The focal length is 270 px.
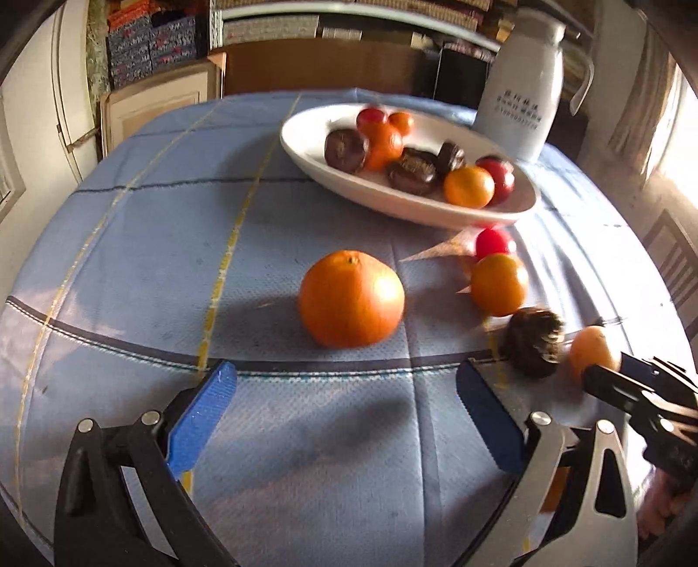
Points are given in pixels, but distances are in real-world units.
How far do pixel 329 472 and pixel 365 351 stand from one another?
0.06 meters

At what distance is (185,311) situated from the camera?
131 millimetres

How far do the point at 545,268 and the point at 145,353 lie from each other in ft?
0.96

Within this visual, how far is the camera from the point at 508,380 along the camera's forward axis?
12.2 centimetres

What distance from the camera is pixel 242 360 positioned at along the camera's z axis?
0.12 meters

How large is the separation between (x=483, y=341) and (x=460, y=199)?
107 mm

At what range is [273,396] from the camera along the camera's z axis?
11.0cm

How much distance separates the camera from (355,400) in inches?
4.46

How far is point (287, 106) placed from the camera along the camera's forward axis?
37.1cm

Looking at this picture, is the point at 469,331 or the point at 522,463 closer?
the point at 522,463

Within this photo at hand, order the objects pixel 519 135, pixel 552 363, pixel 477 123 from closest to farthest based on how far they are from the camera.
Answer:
pixel 552 363
pixel 519 135
pixel 477 123

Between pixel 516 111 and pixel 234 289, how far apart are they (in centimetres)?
46.5

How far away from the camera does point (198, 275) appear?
14.6 cm

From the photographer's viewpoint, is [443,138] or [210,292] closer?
[210,292]

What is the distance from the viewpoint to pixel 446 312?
5.79 inches

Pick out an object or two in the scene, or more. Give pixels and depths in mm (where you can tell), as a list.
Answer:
- large orange (351, 299): 103 mm
- white oval bowl (306, 153)

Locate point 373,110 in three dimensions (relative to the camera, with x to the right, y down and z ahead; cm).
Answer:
(3.2, -20.2, 25.8)

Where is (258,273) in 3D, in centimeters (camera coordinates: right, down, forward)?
(-5.1, -0.8, 15.2)
